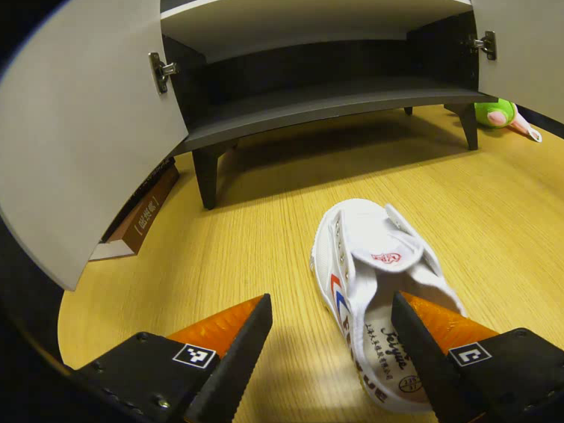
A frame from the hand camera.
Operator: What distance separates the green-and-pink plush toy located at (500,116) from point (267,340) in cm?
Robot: 55.3
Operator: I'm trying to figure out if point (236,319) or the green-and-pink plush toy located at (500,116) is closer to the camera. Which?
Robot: point (236,319)
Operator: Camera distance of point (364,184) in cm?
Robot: 30.5
